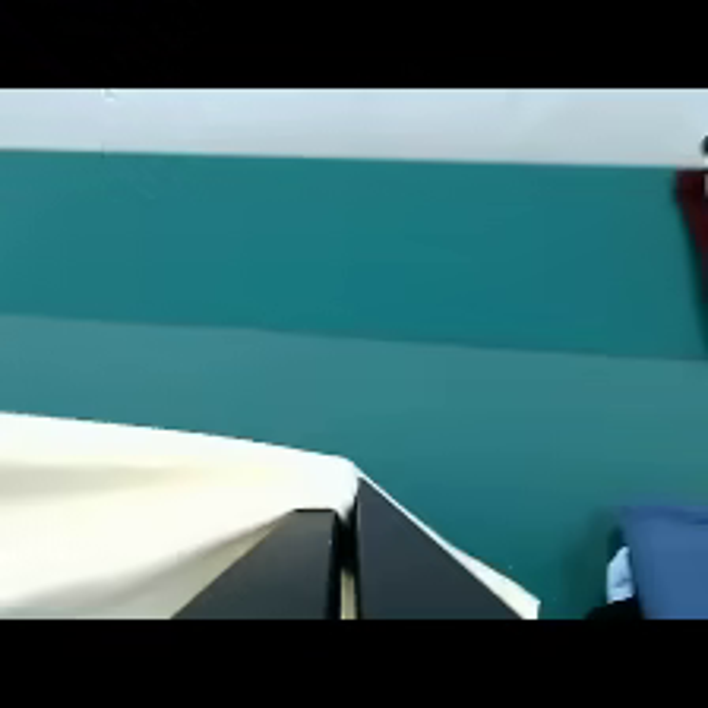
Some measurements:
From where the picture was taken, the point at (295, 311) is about 30.4 inches away.
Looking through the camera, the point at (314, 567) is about 4.8 inches away.
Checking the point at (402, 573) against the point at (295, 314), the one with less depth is the point at (402, 573).
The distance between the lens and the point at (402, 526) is 5.4 inches.
